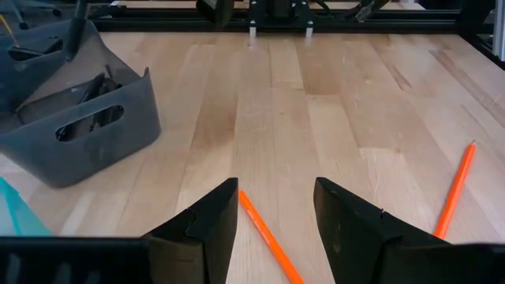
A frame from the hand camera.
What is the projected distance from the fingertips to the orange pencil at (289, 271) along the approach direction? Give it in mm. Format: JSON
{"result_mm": 54}
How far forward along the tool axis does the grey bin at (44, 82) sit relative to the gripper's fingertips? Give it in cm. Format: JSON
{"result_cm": 25.9}
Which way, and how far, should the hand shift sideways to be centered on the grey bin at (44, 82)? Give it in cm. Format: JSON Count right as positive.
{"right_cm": -30.1}
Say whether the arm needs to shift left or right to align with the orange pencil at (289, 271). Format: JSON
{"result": "right"}
